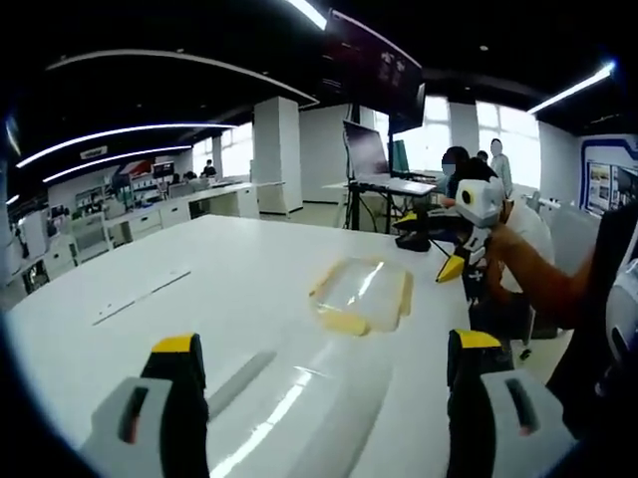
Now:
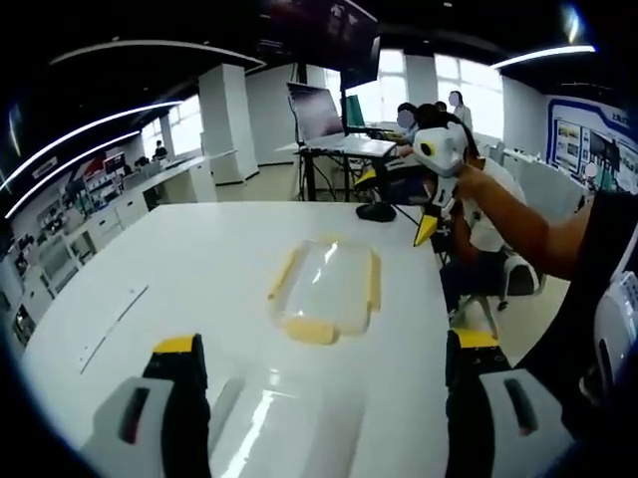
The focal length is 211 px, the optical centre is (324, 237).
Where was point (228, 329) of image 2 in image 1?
[267, 313]
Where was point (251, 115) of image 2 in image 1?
[301, 150]
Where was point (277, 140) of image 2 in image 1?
[324, 178]
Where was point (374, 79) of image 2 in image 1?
[419, 125]
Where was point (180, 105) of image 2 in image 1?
[234, 129]
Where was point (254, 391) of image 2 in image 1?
[283, 365]
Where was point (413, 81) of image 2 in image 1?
[456, 128]
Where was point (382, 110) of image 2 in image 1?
[426, 158]
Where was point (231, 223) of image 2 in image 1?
[279, 237]
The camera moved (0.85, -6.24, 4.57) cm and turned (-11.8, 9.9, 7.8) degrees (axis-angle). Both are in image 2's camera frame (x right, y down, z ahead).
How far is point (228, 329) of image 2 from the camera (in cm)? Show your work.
Same point in image 1: (267, 313)
Lens distortion: too large to triangulate
Estimated depth: about 26.3 cm
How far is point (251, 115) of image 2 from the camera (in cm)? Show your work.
Same point in image 1: (301, 150)
Lens distortion: too large to triangulate
Estimated depth: about 415.3 cm
